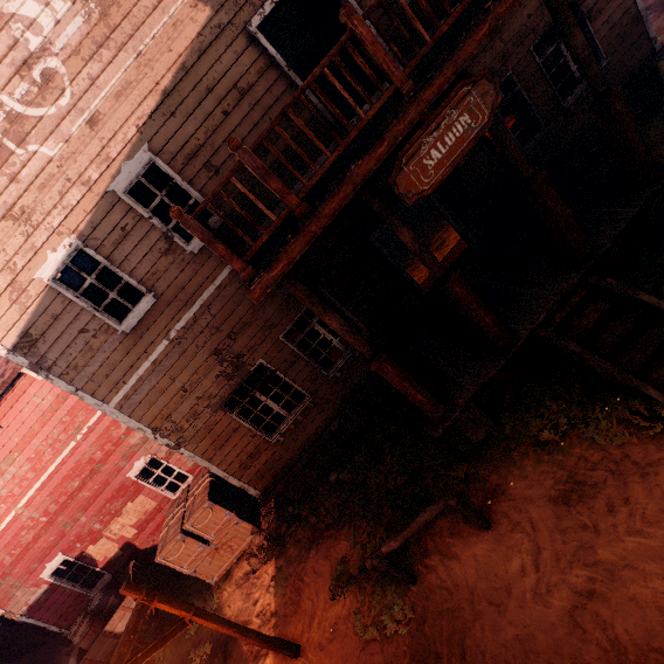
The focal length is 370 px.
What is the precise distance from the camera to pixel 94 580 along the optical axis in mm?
12019

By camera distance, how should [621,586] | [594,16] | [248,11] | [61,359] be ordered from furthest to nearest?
1. [594,16]
2. [61,359]
3. [248,11]
4. [621,586]

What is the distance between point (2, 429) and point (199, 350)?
259 inches

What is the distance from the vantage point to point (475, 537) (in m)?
5.49

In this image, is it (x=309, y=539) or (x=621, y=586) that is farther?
(x=309, y=539)

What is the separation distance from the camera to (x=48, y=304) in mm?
6979

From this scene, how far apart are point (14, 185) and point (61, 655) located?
18738 mm

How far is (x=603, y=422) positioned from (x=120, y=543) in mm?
13180

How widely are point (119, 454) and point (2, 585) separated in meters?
5.12

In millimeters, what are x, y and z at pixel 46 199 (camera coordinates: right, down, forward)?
(-4790, -2218, 6601)

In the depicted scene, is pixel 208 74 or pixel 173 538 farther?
pixel 173 538

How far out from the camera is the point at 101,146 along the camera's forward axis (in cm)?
660

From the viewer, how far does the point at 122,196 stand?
6.81 meters

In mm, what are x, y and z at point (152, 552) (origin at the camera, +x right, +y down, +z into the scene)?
(-5638, 6979, 11861)

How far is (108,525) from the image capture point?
1130 cm

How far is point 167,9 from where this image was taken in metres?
6.37

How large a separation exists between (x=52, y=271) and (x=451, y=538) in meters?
8.15

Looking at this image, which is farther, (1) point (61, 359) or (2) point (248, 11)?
(1) point (61, 359)

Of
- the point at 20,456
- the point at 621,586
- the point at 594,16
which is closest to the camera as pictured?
the point at 621,586

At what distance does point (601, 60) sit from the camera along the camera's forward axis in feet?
27.2

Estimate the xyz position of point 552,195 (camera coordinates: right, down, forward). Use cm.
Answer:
(341, -210, 570)

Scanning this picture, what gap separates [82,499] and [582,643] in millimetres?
12237

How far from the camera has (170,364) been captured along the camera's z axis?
772 cm
